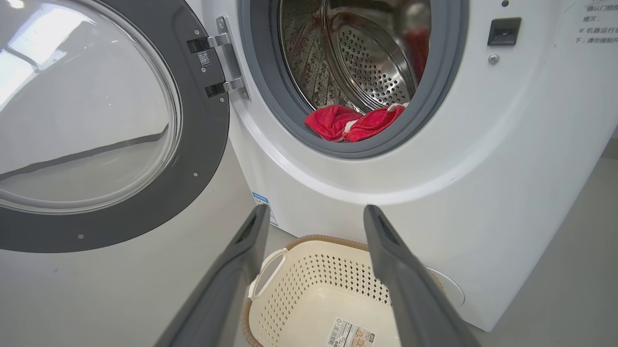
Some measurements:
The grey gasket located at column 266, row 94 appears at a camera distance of 44cm.
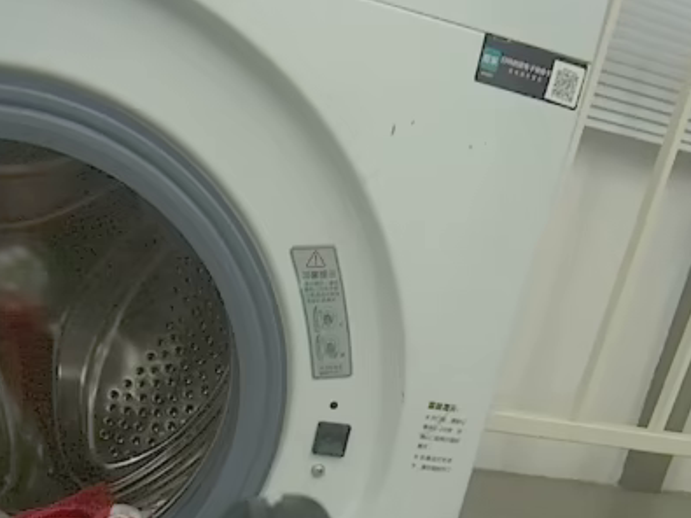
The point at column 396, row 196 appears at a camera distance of 49cm.
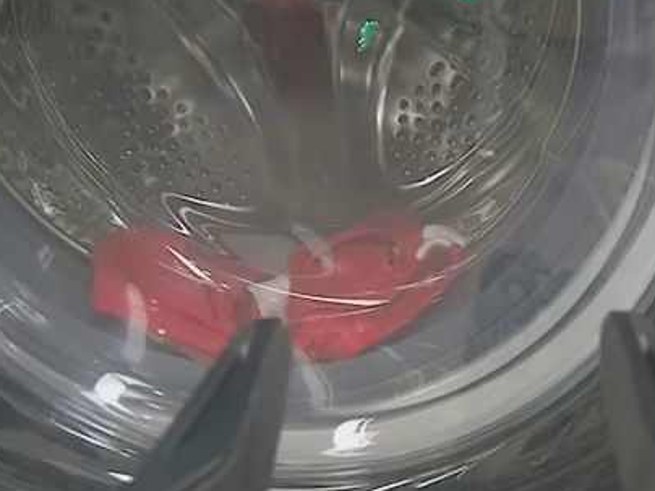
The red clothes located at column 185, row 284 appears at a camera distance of 39cm.
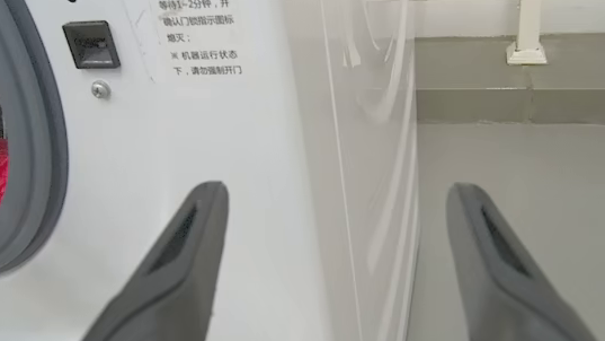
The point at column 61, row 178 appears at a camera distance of 31cm.
